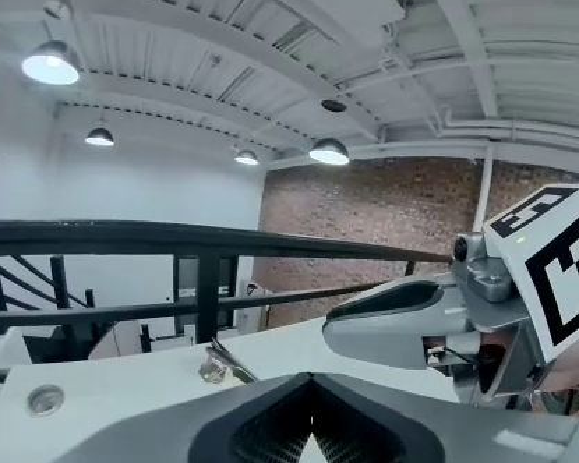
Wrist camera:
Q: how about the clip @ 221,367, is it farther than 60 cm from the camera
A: no
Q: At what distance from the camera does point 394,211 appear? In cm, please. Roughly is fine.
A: 317 cm
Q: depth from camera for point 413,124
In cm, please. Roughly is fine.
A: 307 cm
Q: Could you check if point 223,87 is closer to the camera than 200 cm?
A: no
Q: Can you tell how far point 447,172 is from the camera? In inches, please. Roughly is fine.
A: 100 in
